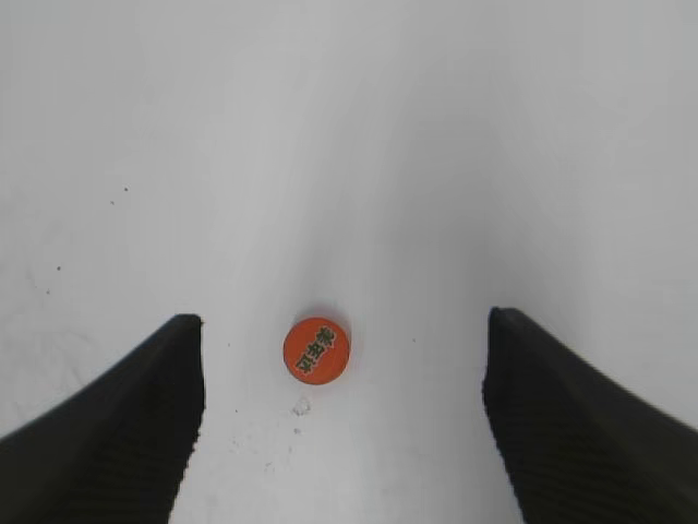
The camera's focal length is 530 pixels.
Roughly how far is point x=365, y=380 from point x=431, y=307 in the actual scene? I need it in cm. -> 4 centimetres.
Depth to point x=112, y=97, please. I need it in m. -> 0.26 metres.
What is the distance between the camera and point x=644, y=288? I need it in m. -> 0.24 metres.
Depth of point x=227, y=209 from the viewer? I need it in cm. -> 25 centimetres.
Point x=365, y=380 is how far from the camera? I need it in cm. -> 23 centimetres.
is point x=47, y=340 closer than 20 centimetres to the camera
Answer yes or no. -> No.
